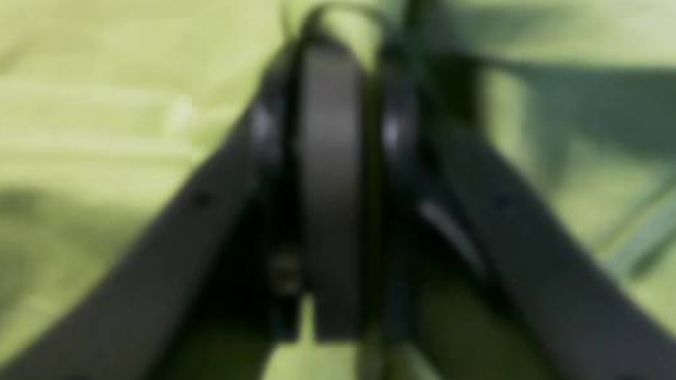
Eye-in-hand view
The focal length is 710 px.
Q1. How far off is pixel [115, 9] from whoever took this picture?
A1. around 17.0cm

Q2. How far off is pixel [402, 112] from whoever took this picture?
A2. around 9.5cm

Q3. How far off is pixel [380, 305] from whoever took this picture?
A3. around 10.2cm

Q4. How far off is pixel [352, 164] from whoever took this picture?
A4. around 9.5cm

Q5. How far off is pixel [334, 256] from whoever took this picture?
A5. around 9.7cm

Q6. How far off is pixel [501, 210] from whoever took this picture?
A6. around 8.2cm

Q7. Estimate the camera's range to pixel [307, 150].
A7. around 9.5cm

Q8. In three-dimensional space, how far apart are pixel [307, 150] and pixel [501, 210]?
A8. around 2.8cm

